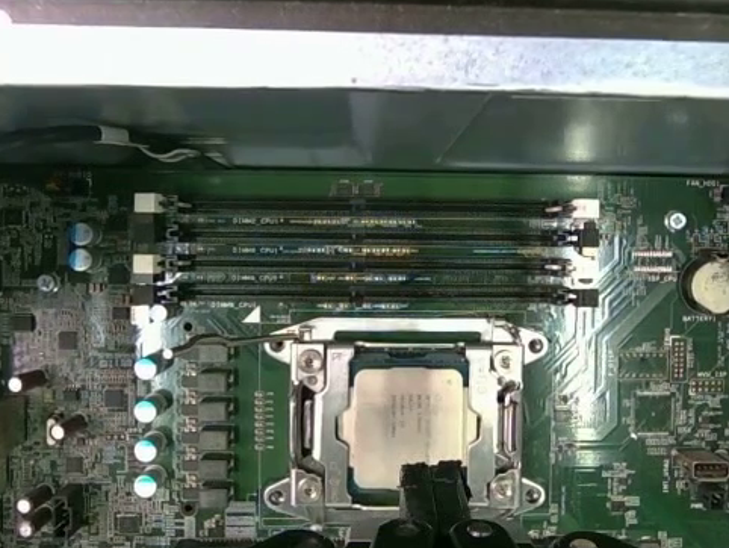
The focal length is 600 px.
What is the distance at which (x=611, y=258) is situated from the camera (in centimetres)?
21.9

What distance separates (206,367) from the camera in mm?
221

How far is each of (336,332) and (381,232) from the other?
1.56 inches

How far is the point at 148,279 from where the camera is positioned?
0.666ft

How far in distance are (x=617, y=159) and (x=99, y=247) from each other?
182mm

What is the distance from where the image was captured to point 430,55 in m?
0.07

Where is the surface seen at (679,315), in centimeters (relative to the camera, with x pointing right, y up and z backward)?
(11.9, -1.6, -22.0)

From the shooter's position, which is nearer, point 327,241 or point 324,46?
point 324,46

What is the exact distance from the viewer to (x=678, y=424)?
0.728 ft

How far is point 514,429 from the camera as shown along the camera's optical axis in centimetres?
21.6

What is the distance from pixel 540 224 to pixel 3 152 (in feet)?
0.55

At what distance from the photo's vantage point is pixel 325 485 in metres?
0.22

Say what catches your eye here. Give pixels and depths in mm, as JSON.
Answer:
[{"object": "cpu", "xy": [407, 406], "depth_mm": 214}, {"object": "motherboard", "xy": [623, 385], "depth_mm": 221}]

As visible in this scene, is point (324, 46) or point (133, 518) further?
point (133, 518)

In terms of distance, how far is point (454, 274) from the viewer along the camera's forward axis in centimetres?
21.8

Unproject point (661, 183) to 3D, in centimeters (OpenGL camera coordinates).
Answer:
(11.2, 3.4, -21.8)

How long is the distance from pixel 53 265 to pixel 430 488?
0.16 meters
